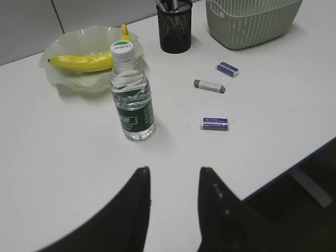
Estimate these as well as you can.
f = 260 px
(1) What is the fingertip distance to the bottle seen at (x=132, y=99)?
Solution: About 0.255m.
